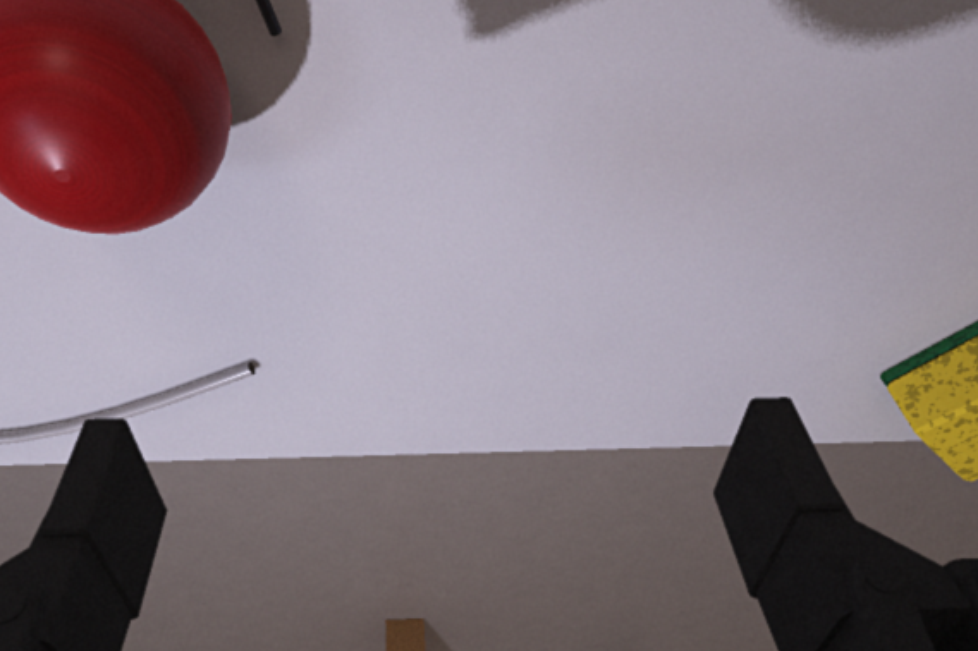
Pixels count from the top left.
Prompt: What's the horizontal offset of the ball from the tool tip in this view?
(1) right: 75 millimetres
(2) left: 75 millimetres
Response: 2

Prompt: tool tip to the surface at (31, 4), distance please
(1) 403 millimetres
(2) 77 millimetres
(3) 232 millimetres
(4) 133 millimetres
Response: 4

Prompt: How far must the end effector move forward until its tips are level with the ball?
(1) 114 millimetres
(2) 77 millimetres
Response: 2

